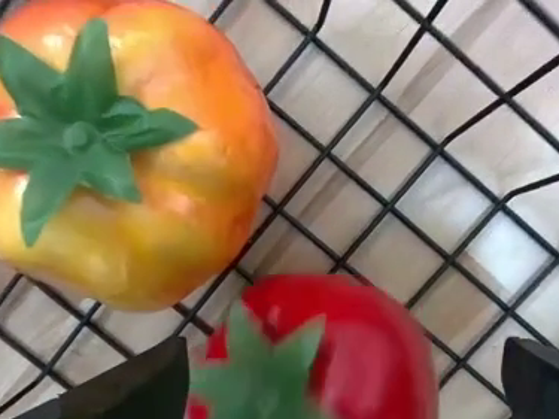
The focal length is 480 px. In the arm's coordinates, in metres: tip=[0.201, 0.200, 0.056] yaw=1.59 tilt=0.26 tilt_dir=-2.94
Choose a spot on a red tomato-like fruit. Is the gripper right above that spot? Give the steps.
Red tomato-like fruit: pixel (324, 394)
Where the gripper would land: (348, 350)
Error right in the picture: about -0.005 m
Error up in the picture: about -0.010 m
Picture right, in the arm's axes = (cos(yaw), sin(yaw)) = (cos(1.59), sin(1.59)) = (-0.019, 1.000)
Picture up, in the arm's axes = (-sin(yaw), cos(yaw)) = (-1.000, -0.019)
Move = error right * picture right + error up * picture up = -0.005 * (-0.019, 1.000) + (-0.010) * (-1.000, -0.019) = (0.010, -0.005) m
New position = tip + move = (0.201, 0.200) + (0.010, -0.005) = (0.211, 0.195) m
Distance to move = sqrt(0.010^2 + (-0.005)^2) = 0.011 m
Lined up (within 0.02 m)? 0.011 < 0.02, so yes
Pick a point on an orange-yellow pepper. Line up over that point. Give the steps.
Orange-yellow pepper: pixel (109, 149)
Where the gripper would land: (348, 350)
Error right in the picture: about -0.050 m
Error up in the picture: about 0.046 m
Picture right, in the arm's axes = (cos(yaw), sin(yaw)) = (cos(1.59), sin(1.59)) = (-0.019, 1.000)
Picture up, in the arm's axes = (-sin(yaw), cos(yaw)) = (-1.000, -0.019)
Move = error right * picture right + error up * picture up = -0.050 * (-0.019, 1.000) + 0.046 * (-1.000, -0.019) = (-0.045, -0.051) m
New position = tip + move = (0.201, 0.200) + (-0.045, -0.051) = (0.156, 0.149) m
Distance to move = sqrt((-0.045)^2 + (-0.051)^2) = 0.068 m
Lined up before the move (within 0.02 m)? 0.068 >= 0.02, so no
